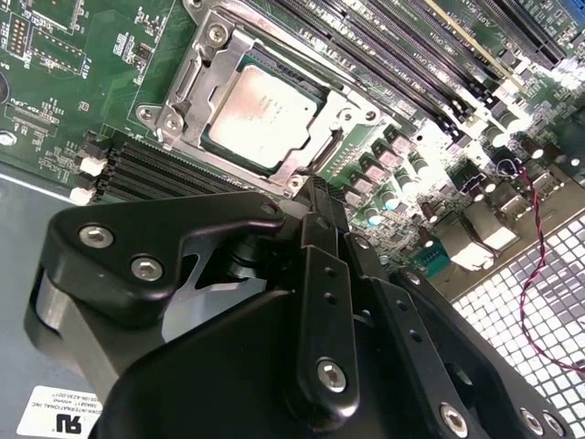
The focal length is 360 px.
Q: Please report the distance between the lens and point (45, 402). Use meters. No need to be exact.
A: Somewhere near 0.13 m.
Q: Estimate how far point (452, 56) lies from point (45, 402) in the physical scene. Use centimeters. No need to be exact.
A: Just about 22 cm.
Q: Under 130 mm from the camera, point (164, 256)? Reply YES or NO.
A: YES
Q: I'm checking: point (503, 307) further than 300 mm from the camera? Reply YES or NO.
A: NO
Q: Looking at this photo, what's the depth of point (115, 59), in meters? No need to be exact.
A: 0.15 m.
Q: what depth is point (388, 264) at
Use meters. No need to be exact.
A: 0.26 m or so.
